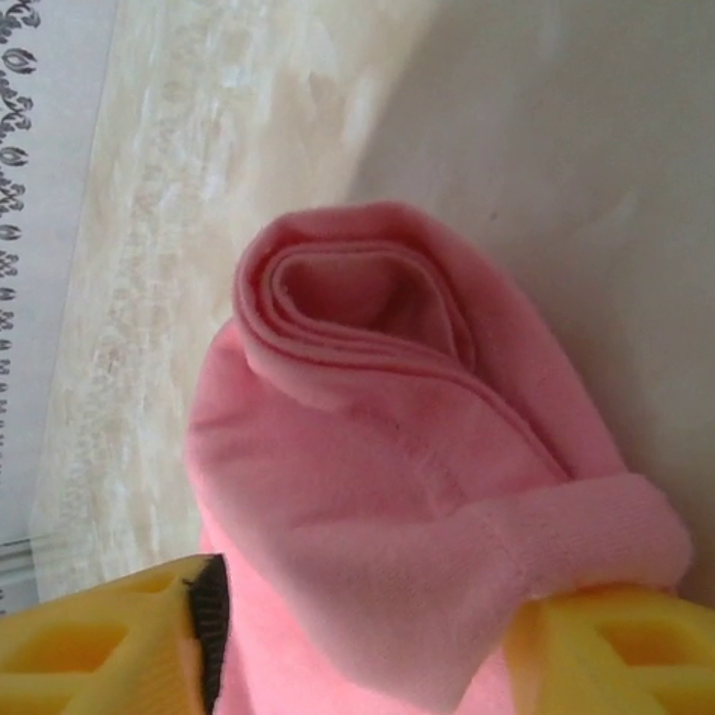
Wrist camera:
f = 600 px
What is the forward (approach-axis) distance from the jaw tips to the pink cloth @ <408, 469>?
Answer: 0.9 centimetres
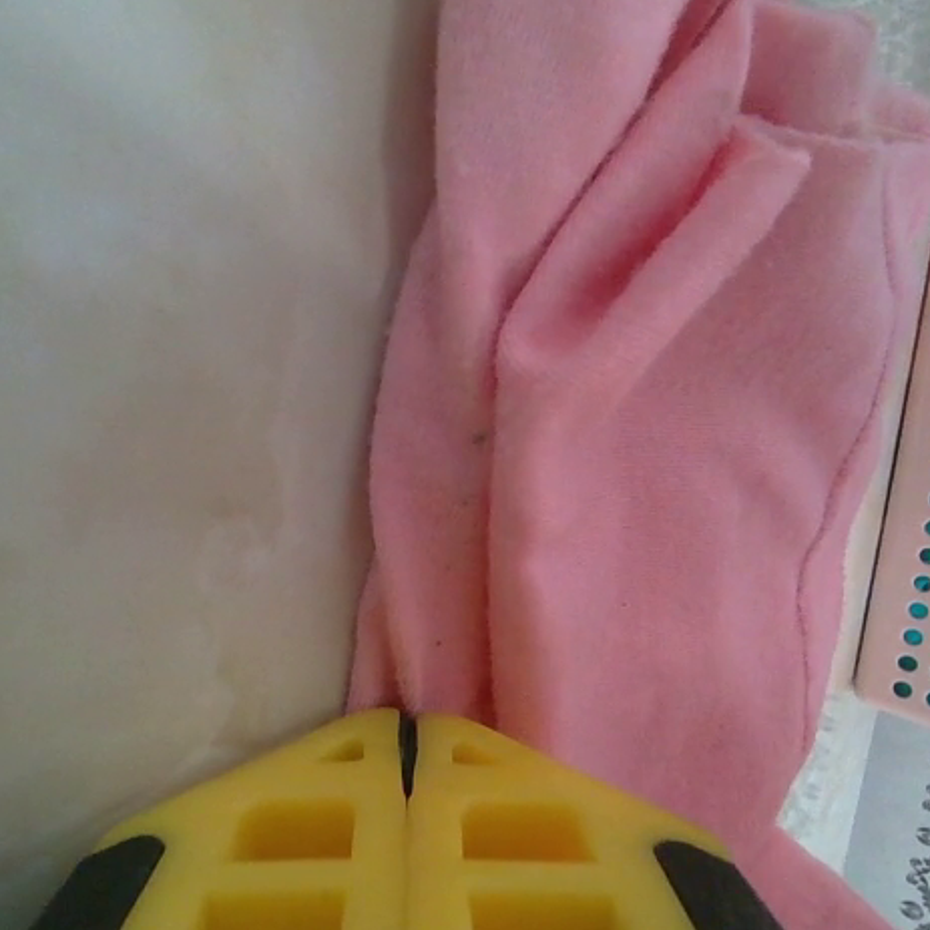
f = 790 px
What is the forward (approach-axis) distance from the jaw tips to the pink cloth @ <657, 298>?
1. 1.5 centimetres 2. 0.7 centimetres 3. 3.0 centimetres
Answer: 3
